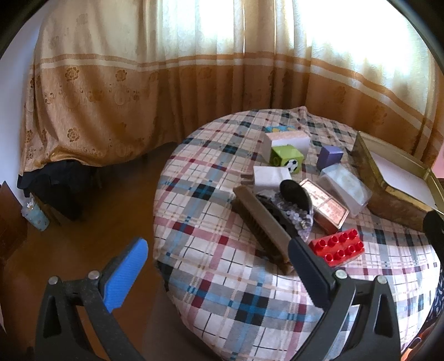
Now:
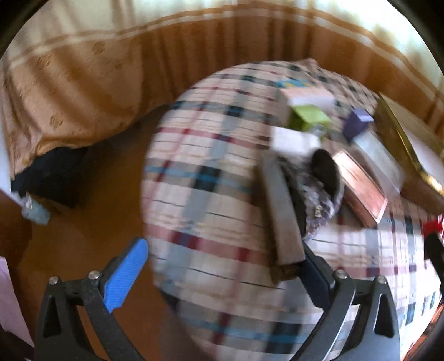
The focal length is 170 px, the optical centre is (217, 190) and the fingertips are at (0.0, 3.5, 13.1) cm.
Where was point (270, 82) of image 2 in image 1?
[262, 128]
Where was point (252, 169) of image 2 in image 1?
[238, 189]
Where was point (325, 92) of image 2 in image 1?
[303, 134]
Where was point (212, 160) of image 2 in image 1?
[209, 181]
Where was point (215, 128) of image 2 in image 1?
[214, 160]
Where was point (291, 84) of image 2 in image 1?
[277, 129]
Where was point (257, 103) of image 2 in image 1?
[248, 144]
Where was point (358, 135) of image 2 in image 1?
[329, 167]
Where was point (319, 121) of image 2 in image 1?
[293, 158]
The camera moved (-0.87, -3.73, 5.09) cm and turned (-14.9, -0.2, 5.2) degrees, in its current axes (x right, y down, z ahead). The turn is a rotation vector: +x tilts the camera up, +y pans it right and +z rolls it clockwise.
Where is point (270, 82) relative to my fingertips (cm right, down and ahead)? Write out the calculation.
Match in image 1: (262, 128)
Lens distortion: too large to triangulate
Depth by eye: about 23.4 cm
Right of the camera: about 8.9 cm
Down from the camera: about -18.0 cm
Offset = (right, down, depth) - fingertips = (8.9, -18.0, 23.4) - (0.0, 3.5, 13.1) = (8.9, -21.5, 10.3) cm
Is that point where the fingertips would close? no
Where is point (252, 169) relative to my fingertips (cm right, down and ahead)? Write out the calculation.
Match in image 1: (238, 189)
Lens distortion: small
Without the rotation = (238, 189) rotated by (14.9, 0.2, -5.2) degrees = (237, 142)
Shift in y = 142 - 169 = -27 px
Pixels from centre = 142 - 190 = -48 px
Depth = (focal length * move down - pixels from centre * move ahead) / shift = (170 * (-3.73) - (-48) * 5.09) / (-27) = (-634.1 - (-244.32)) / (-27) = -389.78 / (-27) = 14.4 cm
Right of the camera = (x - centre x) * depth / focal length = (252 - 217) * 14.4 / 170 = 3.0 cm
Down from the camera = (y - centre y) * depth / focal length = (169 - 190) * 14.4 / 170 = -1.8 cm
Offset = (right, down, depth) - fingertips = (3.0, -1.8, 14.4) - (0.0, 3.5, 13.1) = (3.0, -5.3, 1.3) cm
Is that point where the fingertips would close? no
